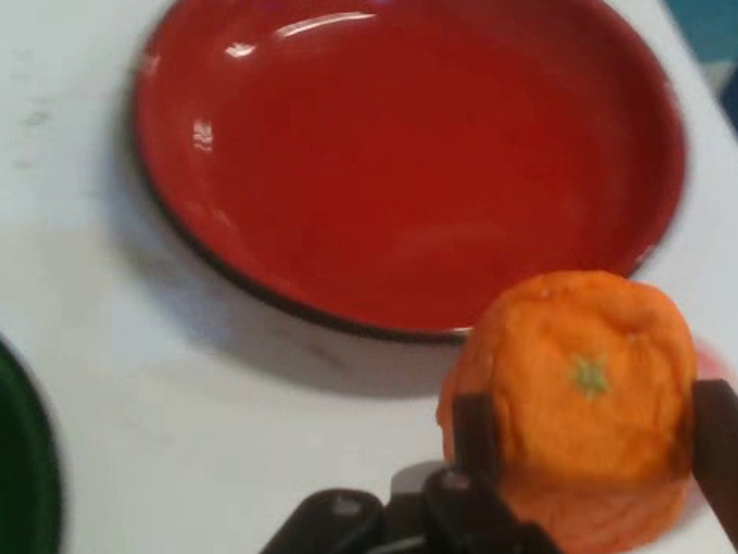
1. Which has the larger depth value, the spot at pixel [702, 122] or the orange @ [582, 412]?
spot at pixel [702, 122]
2. What's the distance between the spot at pixel [349, 103] and the orange @ [582, 412] in millimetres? Number only.
305
3. Checking: how far is the spot at pixel [350, 524] from my camera right now in millimetres? Number only.
129
4. Is the spot at pixel [699, 407] set back farther from the camera than the spot at pixel [197, 366]? Write 1 for yes and 0 for no.
0
5. Guess how far the spot at pixel [162, 527] is from the lens. [millimetres] Number only.
335
